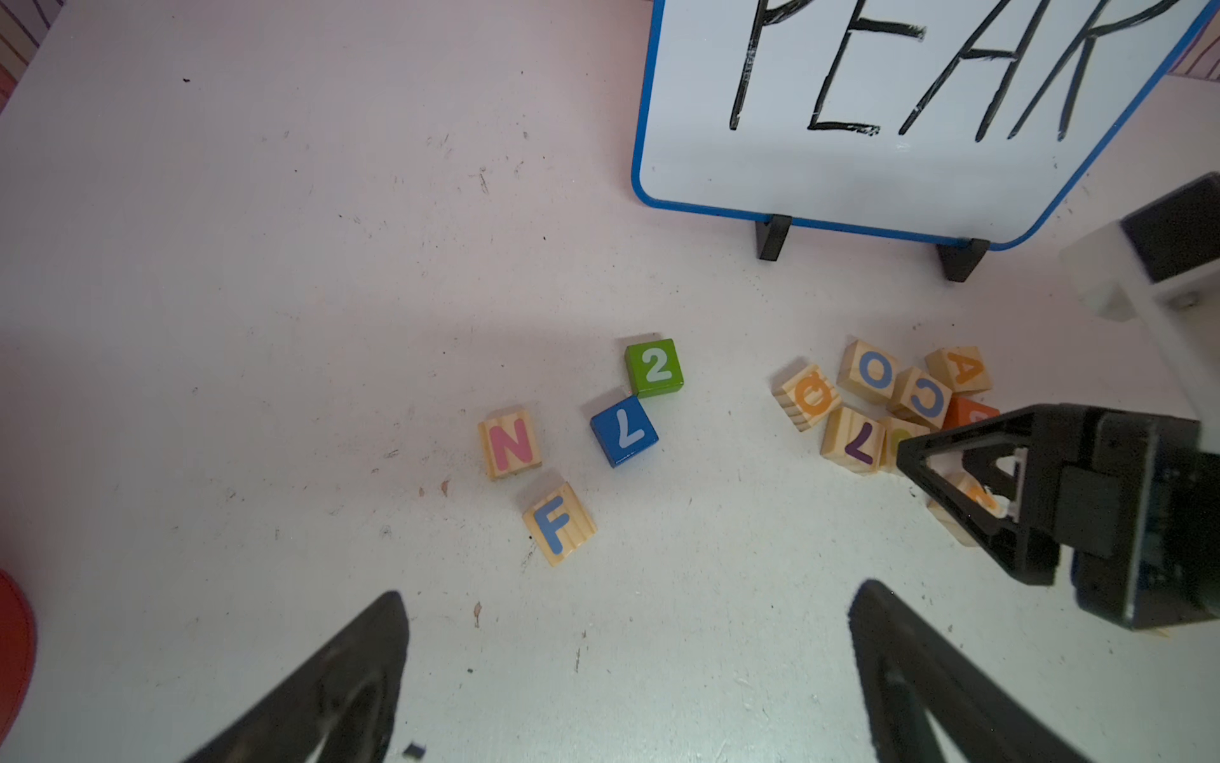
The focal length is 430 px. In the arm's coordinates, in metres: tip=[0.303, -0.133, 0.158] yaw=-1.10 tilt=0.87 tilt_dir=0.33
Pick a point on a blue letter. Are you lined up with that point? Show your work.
Blue letter: pixel (548, 526)
Where the gripper would land if lowered vertically: (568, 584)
Error right in the image ~ -0.011 m
Error up in the image ~ 0.026 m
Image right, in the arm's axes = (cos(yaw), sin(yaw)) = (cos(-1.10), sin(-1.10)) = (0.454, -0.891)
Image up, in the arm's axes = (-sin(yaw), cos(yaw)) = (0.891, 0.454)
Move = error right * image right + error up * image up = -0.011 * (0.454, -0.891) + 0.026 * (0.891, 0.454) = (0.018, 0.022) m
Target = tip + move = (0.303, -0.133) + (0.018, 0.022) = (0.321, -0.111) m
Length of the move = sqrt(0.018**2 + 0.022**2) = 0.028 m
Lined up (within 0.02 m)? 0.028 >= 0.02, so no
